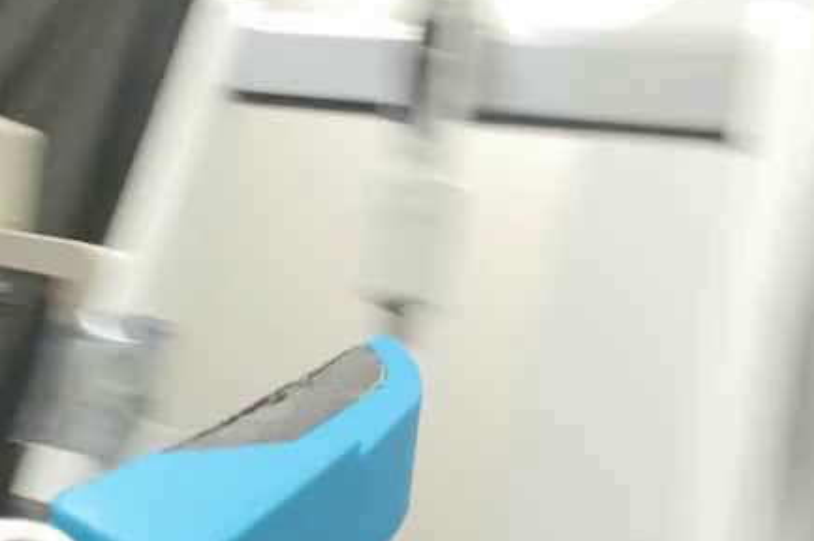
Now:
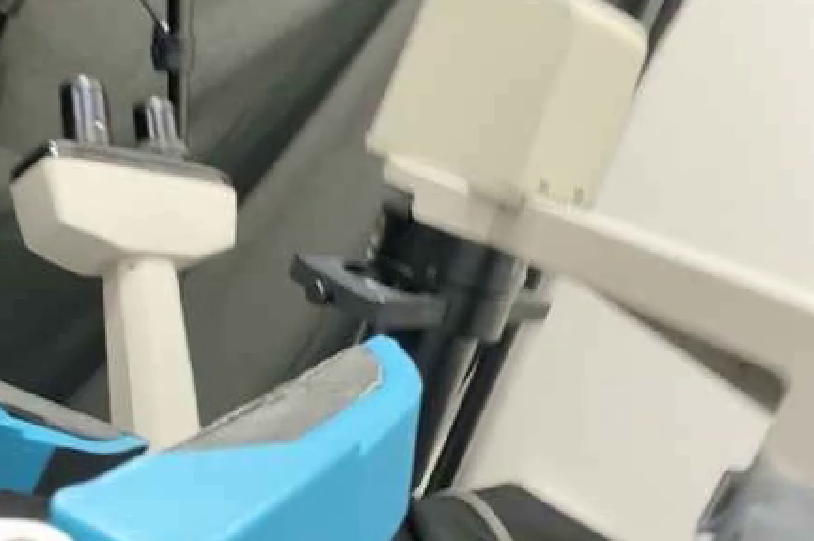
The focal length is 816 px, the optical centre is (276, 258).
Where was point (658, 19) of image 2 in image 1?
hidden
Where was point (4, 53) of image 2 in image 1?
out of view
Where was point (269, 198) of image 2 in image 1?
out of view
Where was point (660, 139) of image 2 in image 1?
[219, 228]
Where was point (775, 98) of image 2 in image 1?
[284, 189]
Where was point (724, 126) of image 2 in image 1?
[258, 213]
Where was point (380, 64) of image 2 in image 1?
out of view
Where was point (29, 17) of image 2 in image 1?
out of view
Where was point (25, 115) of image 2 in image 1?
out of view
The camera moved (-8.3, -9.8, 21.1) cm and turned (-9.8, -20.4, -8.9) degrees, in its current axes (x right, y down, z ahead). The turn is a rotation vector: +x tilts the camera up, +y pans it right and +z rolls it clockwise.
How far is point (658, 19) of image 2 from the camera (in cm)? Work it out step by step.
Same point in image 1: hidden, so can't triangulate
Depth ~ 102.4 cm
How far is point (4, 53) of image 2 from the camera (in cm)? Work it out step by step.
Same point in image 1: out of view, so can't triangulate
Depth ~ 80.4 cm
